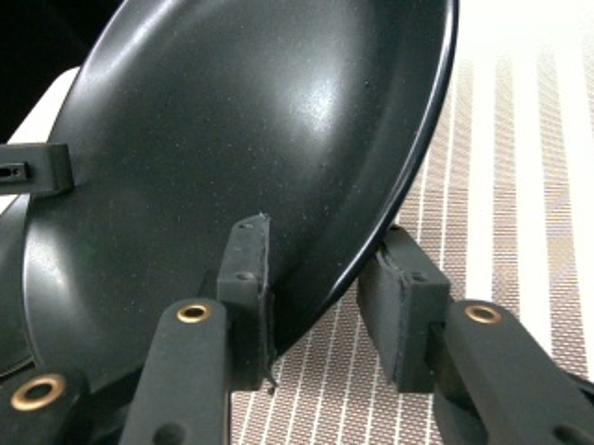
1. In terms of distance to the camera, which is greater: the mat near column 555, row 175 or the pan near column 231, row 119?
the mat
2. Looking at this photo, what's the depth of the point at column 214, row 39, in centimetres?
about 18.7 centimetres
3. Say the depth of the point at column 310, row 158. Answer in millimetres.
about 124 millimetres
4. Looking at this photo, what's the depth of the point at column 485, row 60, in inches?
about 10.8 inches
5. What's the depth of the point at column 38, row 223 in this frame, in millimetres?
about 191 millimetres
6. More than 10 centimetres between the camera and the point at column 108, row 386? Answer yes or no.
no
